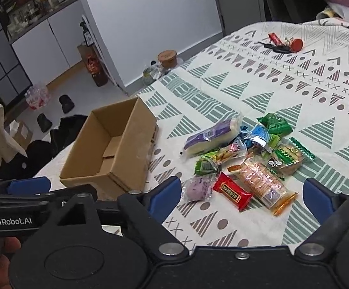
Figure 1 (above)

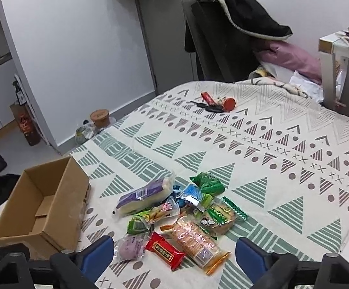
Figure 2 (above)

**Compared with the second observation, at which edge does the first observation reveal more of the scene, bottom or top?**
bottom

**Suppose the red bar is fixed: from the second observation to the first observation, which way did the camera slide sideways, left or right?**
left

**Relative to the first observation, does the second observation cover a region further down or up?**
up

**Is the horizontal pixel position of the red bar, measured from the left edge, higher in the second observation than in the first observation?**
no

